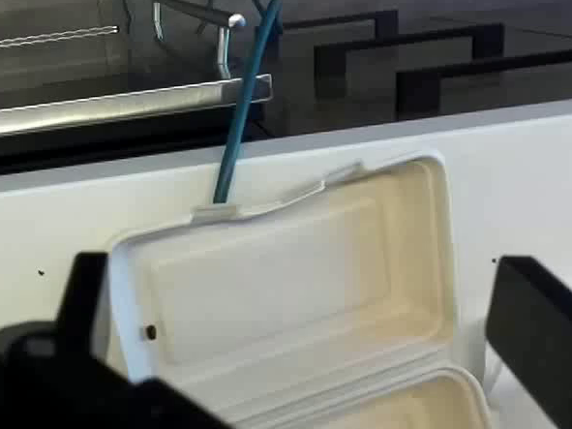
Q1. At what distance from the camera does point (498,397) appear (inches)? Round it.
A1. 21 inches

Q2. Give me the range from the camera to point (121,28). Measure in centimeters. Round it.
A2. 125 centimeters

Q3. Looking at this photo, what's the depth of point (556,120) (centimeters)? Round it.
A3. 50 centimeters

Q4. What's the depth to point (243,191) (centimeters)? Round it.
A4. 45 centimeters

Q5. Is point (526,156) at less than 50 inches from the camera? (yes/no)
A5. yes

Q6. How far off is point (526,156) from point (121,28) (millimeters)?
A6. 923 millimeters

